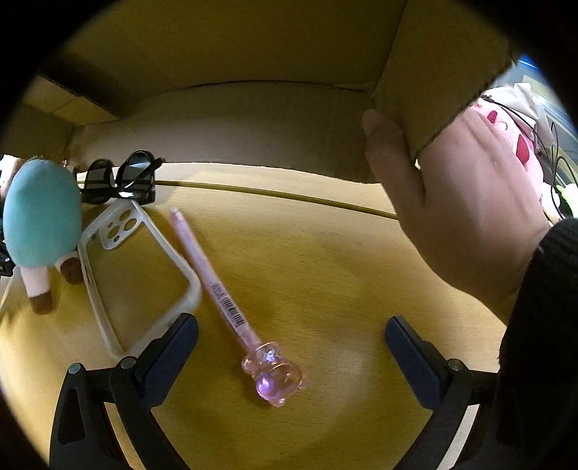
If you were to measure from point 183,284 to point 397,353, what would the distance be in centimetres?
11.7

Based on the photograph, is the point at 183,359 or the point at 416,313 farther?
the point at 416,313

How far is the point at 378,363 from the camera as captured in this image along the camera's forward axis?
95 millimetres

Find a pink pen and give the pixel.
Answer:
(224, 300)

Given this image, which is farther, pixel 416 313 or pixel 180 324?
pixel 416 313

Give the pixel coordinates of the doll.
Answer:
[40, 216]

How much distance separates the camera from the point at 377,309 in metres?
0.109

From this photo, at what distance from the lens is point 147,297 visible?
0.109 meters

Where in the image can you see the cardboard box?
(253,123)

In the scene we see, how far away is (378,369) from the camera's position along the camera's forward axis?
0.309 feet

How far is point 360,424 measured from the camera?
7.9cm

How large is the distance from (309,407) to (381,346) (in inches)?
1.86

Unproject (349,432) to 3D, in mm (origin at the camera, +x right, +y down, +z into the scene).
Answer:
(28, 87, 77)

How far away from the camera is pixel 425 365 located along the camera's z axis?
0.063 meters

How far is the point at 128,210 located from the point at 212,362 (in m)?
0.131

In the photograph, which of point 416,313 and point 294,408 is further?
point 416,313

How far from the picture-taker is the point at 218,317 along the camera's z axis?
0.107 meters

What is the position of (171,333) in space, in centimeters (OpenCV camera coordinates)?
(-5.0, 3.5, 8.0)

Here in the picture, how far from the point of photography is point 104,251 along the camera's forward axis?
12.3cm

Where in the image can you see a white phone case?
(140, 275)

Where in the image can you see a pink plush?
[512, 141]

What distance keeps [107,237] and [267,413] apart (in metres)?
0.163
